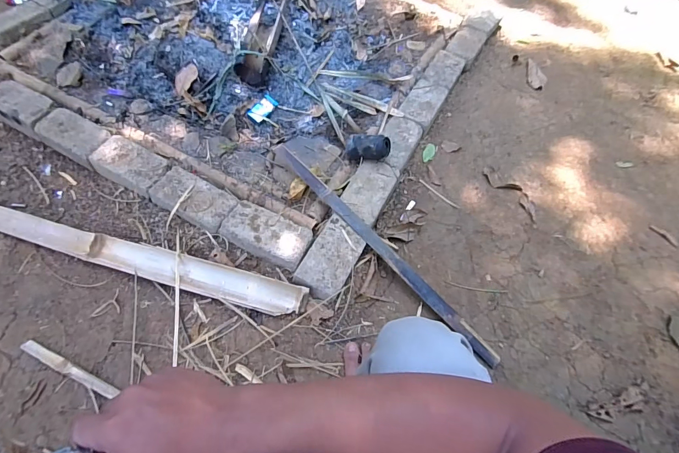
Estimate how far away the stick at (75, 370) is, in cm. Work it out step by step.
Opposite edges: (22, 343), (115, 396)
True size ≈ 22.3 cm
Size in pixels = √((115 - 22)² + (396 - 343)²) = 107 px
Focal length ≈ 380 px
Depth = focal length × true size / size in pixels = 380 × 22.3 / 107 = 79.2 cm
